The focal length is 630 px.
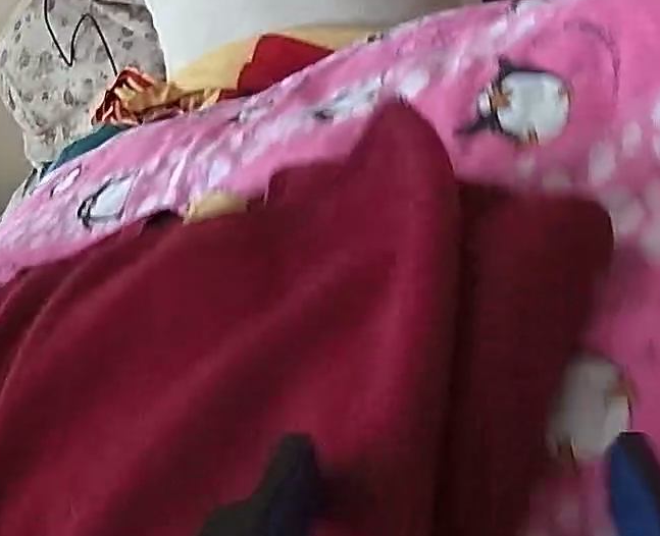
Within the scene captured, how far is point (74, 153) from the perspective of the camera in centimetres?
70.5

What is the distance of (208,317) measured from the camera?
198 millimetres

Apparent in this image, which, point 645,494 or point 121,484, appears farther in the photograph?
point 121,484

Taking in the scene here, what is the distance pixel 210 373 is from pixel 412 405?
64 millimetres

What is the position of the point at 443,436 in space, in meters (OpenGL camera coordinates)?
(0.024, -0.037, -0.132)

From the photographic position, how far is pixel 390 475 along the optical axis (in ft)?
0.403

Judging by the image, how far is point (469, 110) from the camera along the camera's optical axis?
25.0 cm

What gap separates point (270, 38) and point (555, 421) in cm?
51.2

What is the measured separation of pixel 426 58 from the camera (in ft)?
1.025

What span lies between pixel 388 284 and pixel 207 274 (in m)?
0.071

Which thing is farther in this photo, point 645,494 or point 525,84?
point 525,84

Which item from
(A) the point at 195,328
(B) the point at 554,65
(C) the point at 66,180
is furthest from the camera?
(C) the point at 66,180

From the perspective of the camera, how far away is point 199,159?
365 millimetres

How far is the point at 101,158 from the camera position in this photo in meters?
0.448

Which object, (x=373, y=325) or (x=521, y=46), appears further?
(x=521, y=46)

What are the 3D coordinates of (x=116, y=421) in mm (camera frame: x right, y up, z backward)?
(-68, -46, -184)

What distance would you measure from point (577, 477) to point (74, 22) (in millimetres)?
931

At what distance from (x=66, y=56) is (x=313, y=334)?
862 mm

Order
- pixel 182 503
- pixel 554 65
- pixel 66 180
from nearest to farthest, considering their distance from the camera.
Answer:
pixel 182 503, pixel 554 65, pixel 66 180

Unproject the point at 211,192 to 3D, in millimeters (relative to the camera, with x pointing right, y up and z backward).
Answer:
(-61, 38, -317)

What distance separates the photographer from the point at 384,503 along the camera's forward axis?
11.9 cm

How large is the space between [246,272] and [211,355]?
3.4cm

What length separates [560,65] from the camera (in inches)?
8.89
